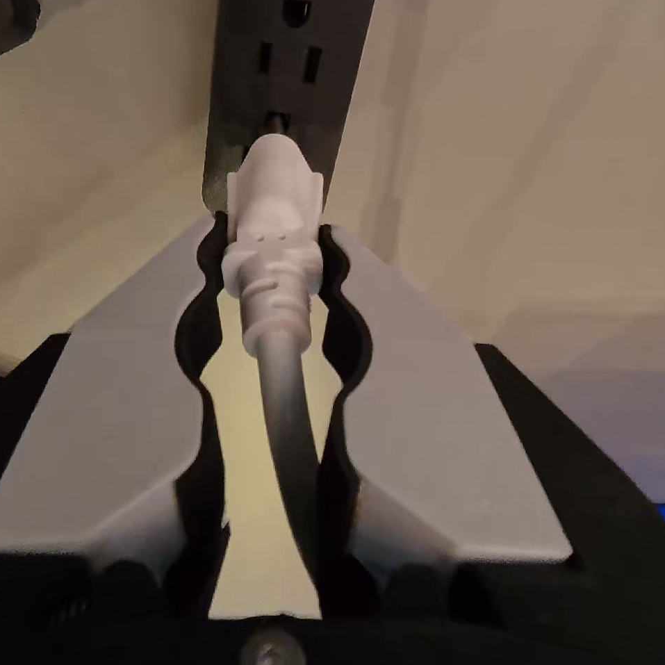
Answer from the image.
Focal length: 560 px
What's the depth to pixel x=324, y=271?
about 5.0 in
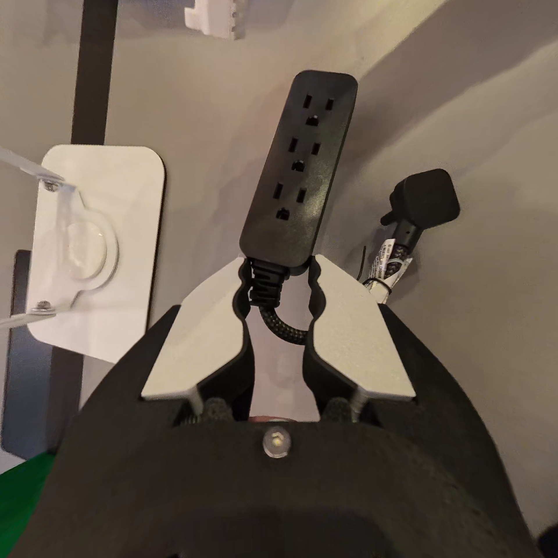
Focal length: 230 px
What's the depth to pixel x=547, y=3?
about 6.4 in
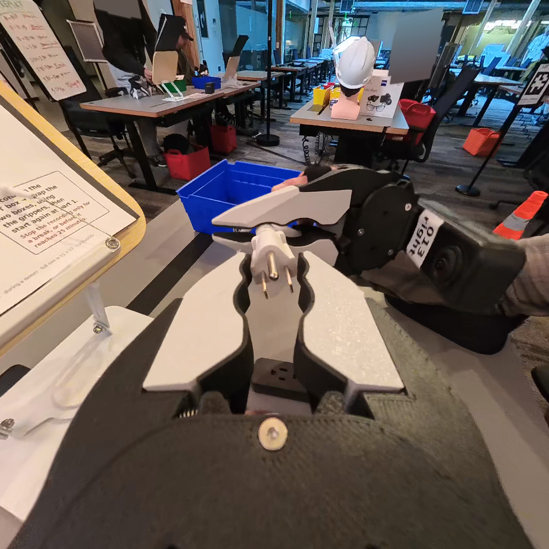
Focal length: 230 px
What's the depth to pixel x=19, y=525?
about 8.6 in
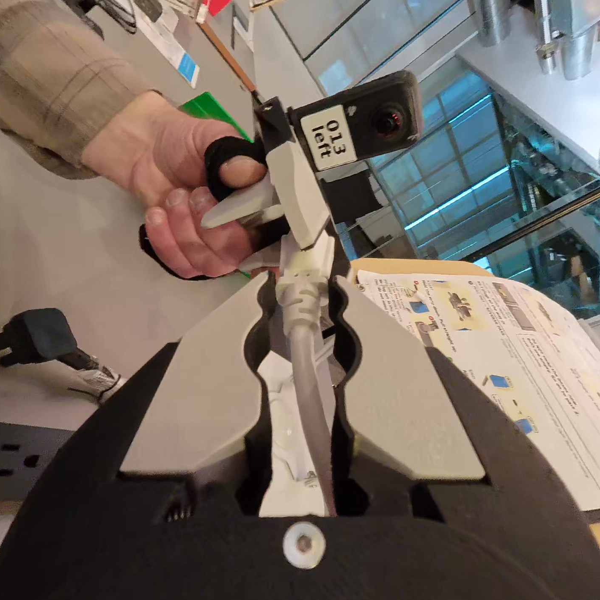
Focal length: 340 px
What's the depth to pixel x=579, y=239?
about 155.8 in
